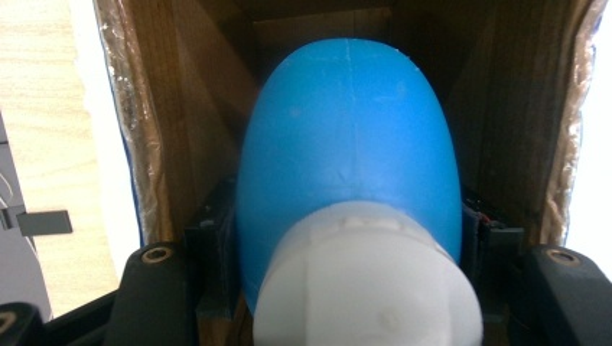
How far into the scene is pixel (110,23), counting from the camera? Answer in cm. ~6.5 centimeters
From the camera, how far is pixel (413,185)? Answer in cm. ~7.0 centimeters
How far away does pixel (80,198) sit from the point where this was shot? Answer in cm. ~26.9 centimeters
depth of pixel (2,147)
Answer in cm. ~27.4 centimeters
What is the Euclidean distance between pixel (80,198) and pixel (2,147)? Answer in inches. ~3.3 inches
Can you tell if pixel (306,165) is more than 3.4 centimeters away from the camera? yes
